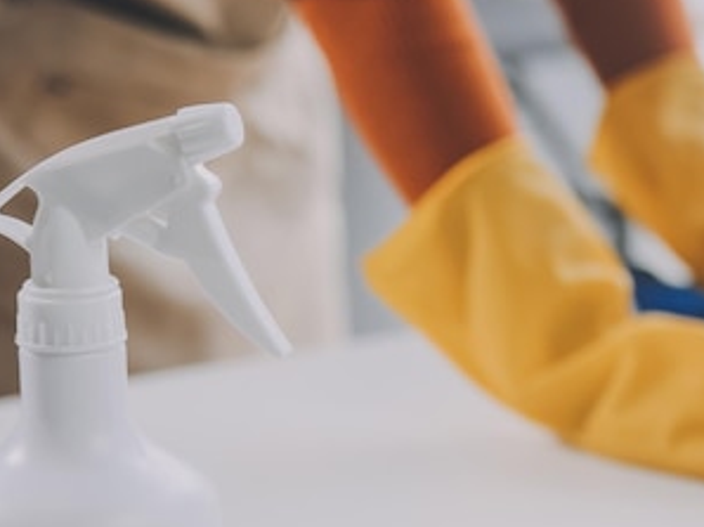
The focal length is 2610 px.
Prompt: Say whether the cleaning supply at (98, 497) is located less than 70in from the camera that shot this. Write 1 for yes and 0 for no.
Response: 1

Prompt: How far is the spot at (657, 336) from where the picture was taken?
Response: 44.4in

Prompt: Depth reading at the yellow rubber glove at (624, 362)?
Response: 44.8in

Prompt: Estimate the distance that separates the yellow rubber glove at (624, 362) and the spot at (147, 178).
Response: 16.3in

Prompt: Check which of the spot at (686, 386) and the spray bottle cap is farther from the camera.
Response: the spot at (686, 386)

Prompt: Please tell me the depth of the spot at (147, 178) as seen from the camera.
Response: 30.3in

